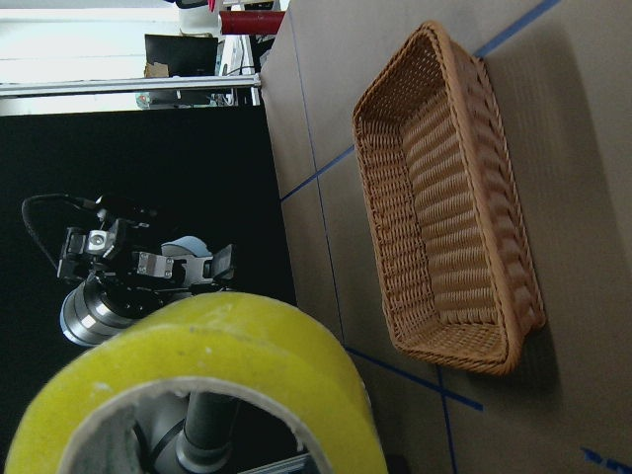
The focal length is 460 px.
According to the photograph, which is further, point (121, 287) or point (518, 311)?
point (121, 287)

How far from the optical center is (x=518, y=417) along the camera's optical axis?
0.50m

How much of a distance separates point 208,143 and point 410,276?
944mm

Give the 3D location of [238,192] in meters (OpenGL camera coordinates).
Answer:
(-0.240, 0.132, -1.389)

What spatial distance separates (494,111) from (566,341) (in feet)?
0.76

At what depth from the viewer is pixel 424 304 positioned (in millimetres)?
610

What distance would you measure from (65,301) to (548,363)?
535 mm

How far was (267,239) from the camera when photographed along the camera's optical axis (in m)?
1.40

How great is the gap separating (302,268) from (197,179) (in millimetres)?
412

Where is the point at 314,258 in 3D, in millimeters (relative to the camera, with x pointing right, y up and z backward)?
(-7, -58, -1167)

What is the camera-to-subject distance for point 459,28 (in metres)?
0.50

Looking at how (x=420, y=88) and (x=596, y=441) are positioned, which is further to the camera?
(x=420, y=88)

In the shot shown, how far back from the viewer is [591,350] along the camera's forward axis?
0.39 metres

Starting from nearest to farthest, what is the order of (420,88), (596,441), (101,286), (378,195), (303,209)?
1. (596,441)
2. (101,286)
3. (420,88)
4. (378,195)
5. (303,209)

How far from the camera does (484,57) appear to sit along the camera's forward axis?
467mm

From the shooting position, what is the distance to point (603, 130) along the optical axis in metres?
0.35

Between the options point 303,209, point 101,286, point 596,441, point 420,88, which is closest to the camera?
point 596,441

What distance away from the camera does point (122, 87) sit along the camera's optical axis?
1310mm

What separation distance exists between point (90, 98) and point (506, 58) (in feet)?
4.25

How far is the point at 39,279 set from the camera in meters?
1.21

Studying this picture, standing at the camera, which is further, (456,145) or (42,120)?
(42,120)

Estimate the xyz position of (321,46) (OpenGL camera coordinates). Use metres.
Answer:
(0.008, 0.375, -0.907)

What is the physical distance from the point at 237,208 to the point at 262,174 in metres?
0.13
